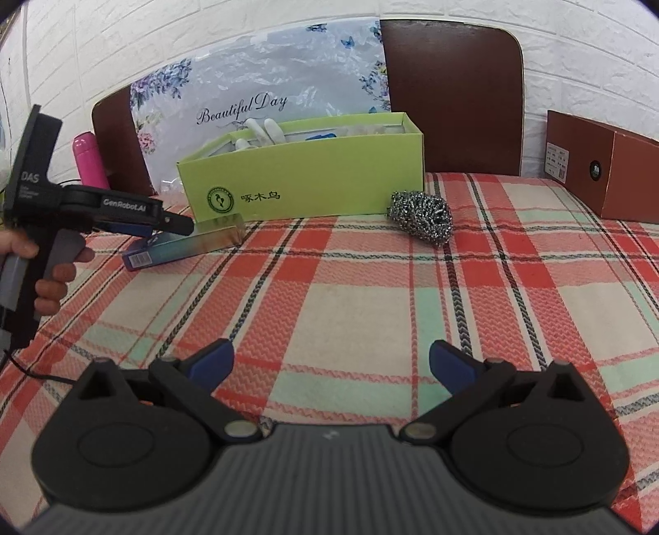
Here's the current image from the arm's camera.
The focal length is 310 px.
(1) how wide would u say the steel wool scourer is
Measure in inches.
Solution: 1.6 inches or so.
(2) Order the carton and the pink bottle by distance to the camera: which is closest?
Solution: Closer: the carton
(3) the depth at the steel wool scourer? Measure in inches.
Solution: Looks like 10.2 inches.
